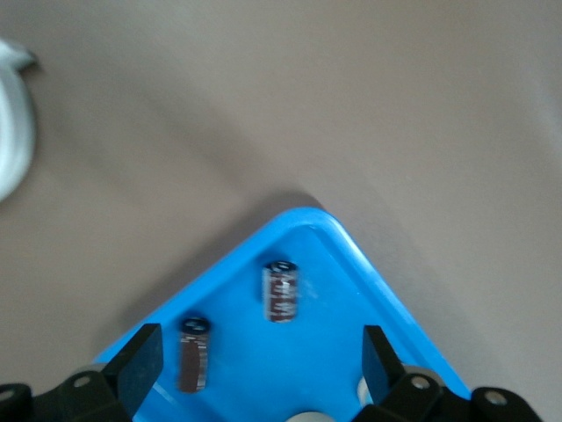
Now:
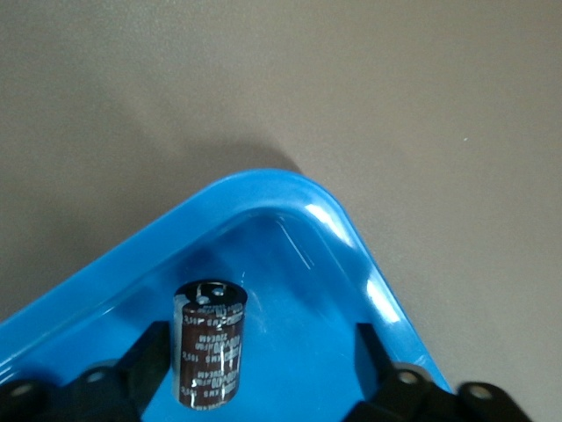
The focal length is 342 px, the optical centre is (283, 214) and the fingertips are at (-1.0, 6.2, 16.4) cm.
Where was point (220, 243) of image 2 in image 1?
[283, 242]
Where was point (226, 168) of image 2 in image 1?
[283, 206]
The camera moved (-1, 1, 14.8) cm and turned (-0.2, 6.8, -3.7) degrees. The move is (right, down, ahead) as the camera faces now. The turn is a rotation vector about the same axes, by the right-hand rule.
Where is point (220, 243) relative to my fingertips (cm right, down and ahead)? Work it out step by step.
Same point in image 1: (283, 242)
Lens distortion: small
Corrected for the turn = (283, 242) rotated by (0.2, -6.8, 3.7) degrees = (240, 240)
Disparity in x = 240 − 220 = 20 px
Pixels from centre = 240 − 283 = -43 px
Depth = (focal length × move right − pixels from centre × move ahead) / disparity = (342 × (-1) − (-43) × 14.8) / 20 = (-342 − (-636.4)) / 20 = 294.4 / 20 = 14.7 cm
Right of the camera = (x − centre x) × depth / focal length = (220 − 283) × 14.7 / 342 = -2.7 cm
Down from the camera = (y − centre y) × depth / focal length = (243 − 214) × 14.7 / 342 = 1.2 cm
Offset = (right, down, depth) − fingertips = (-2.7, 1.2, 14.7) − (-1.0, 6.2, 16.4) = (-1.7, -5.0, -1.7) cm
Between the fingers? no
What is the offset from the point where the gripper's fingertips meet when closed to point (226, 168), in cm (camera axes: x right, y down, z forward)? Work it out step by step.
Same point in image 1: (283, 206)
Lens distortion: small
Corrected for the turn = (283, 206) rotated by (0.2, -6.8, 3.7) degrees = (243, 203)
Disparity in y = 203 − 168 = 35 px
Pixels from centre = 203 − 214 = -11 px
Depth = (focal length × move down − pixels from centre × move ahead) / disparity = (342 × 1 − (-11) × 14.8) / 35 = (342 − (-162.8)) / 35 = 504.8 / 35 = 14.4 cm
Right of the camera = (x − centre x) × depth / focal length = (226 − 283) × 14.4 / 342 = -2.4 cm
Down from the camera = (y − centre y) × depth / focal length = (168 − 214) × 14.4 / 342 = -1.9 cm
Offset = (right, down, depth) − fingertips = (-2.4, -1.9, 14.4) − (-1.0, 6.2, 16.4) = (-1.4, -8.1, -2.0) cm
Between the fingers? no
